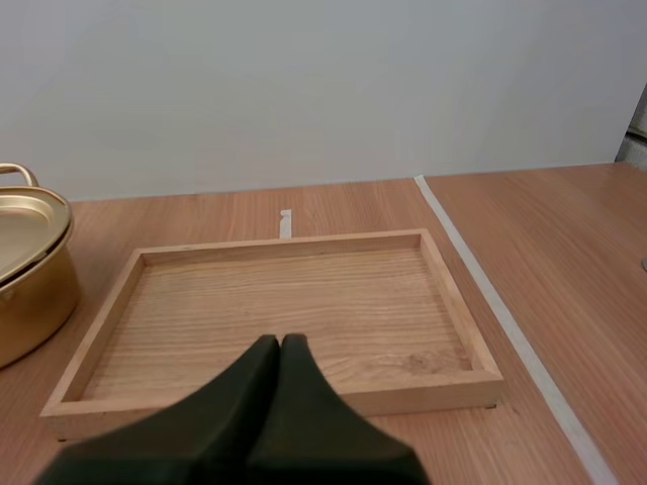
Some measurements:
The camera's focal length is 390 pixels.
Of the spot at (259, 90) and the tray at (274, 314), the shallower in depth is the tray at (274, 314).
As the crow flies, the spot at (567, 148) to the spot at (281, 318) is 419 millimetres.
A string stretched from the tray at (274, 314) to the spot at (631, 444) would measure 226 millimetres.
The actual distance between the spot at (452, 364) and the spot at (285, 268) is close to 155 millimetres.
